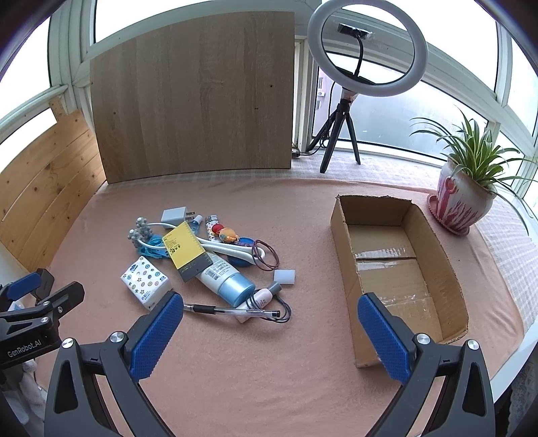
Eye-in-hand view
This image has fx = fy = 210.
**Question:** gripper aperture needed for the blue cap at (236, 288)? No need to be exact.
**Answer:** 4 centimeters

